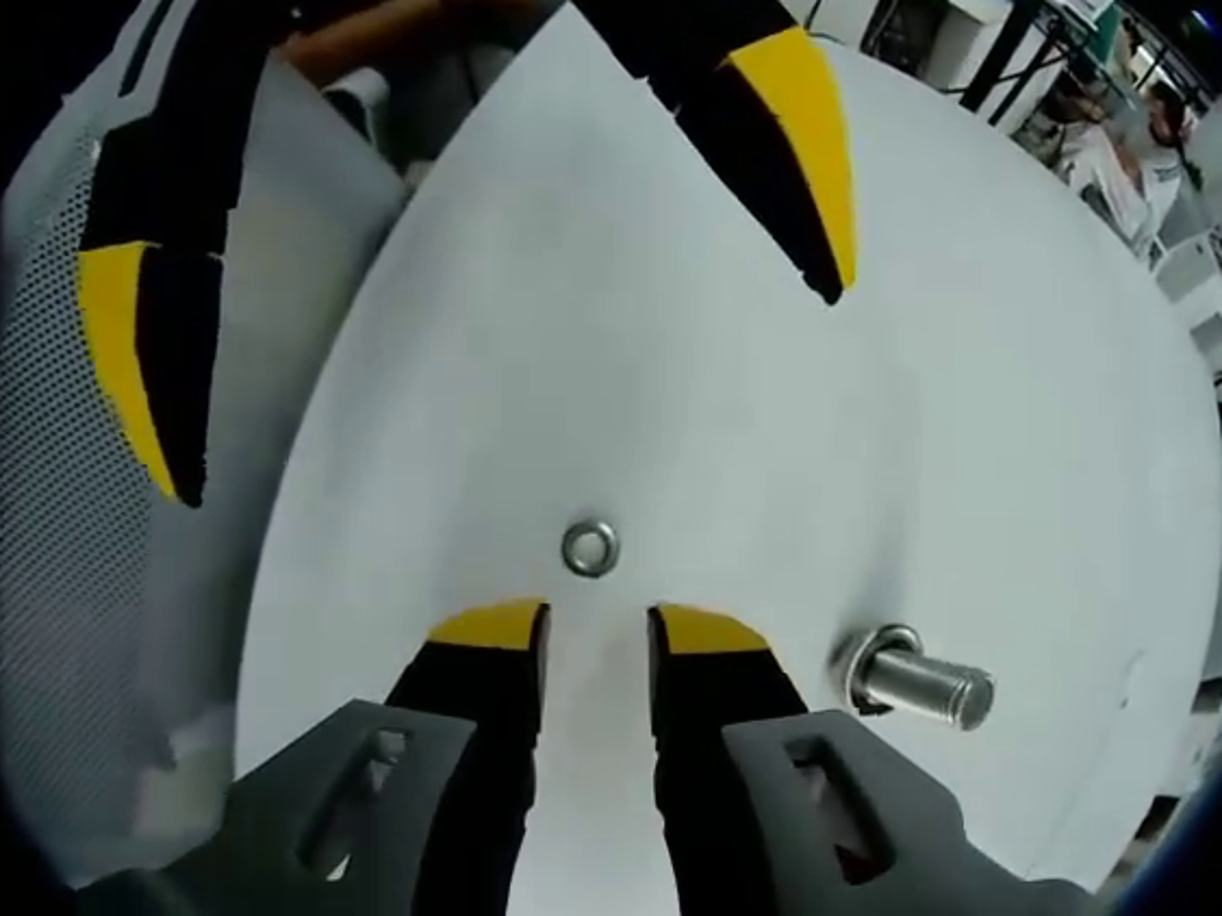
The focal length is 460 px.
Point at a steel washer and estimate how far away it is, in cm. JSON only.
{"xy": [589, 548], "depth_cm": 15.0}
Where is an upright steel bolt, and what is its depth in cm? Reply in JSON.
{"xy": [923, 682], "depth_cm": 8.8}
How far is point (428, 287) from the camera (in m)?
0.182
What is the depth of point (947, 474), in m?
0.151
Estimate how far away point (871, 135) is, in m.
0.211
